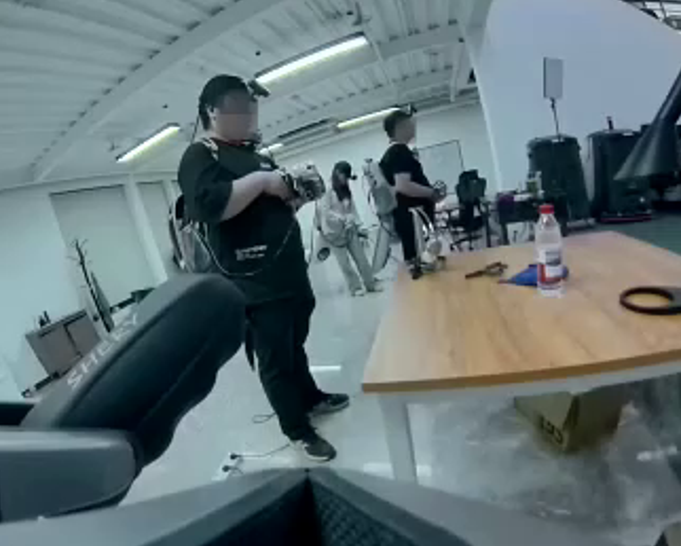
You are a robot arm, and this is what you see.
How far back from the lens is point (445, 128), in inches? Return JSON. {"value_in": 213.9}
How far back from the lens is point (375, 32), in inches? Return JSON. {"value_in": 136.2}
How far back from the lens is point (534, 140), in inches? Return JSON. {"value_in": 125.4}
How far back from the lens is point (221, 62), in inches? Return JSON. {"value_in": 121.9}
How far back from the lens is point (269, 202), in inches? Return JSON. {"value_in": 48.0}
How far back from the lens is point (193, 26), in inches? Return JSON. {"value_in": 91.6}
